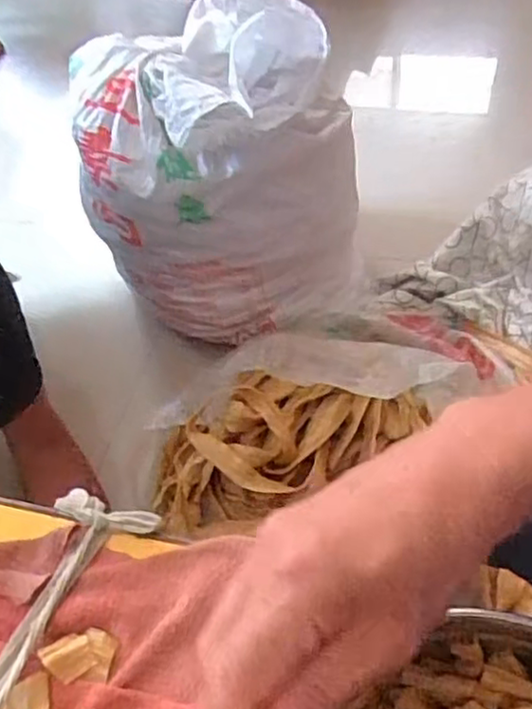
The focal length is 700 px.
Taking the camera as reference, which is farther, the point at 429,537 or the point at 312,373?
the point at 312,373

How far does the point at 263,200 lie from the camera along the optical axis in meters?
0.834

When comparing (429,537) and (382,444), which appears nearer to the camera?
(429,537)

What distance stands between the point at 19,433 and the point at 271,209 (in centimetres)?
41.4

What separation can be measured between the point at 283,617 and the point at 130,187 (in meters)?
0.663

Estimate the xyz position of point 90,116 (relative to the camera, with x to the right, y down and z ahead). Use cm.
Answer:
(-20.7, -28.2, 82.9)

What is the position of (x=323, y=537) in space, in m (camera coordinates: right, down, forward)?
(0.020, 0.063, 0.238)

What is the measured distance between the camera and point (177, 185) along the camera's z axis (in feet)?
2.579

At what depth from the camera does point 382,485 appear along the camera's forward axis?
254 mm

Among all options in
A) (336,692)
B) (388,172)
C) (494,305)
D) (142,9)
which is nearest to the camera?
(336,692)

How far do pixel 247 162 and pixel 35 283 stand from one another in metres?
1.217

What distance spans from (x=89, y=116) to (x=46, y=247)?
1042mm

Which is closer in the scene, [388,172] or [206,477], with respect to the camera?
[206,477]

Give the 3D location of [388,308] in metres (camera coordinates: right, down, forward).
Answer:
(0.166, -0.062, 0.946)

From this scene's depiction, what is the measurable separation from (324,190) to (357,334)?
0.191m

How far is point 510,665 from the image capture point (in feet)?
1.499

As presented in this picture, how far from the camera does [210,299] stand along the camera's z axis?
3.010 feet

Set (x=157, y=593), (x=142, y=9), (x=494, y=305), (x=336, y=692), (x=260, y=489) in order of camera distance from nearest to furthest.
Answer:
(x=336, y=692), (x=157, y=593), (x=260, y=489), (x=494, y=305), (x=142, y=9)

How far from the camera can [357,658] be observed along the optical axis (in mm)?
239

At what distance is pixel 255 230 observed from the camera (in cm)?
85.5

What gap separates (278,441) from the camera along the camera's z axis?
77.1 cm

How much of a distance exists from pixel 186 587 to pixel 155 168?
55.2cm

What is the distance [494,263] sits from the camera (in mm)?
947
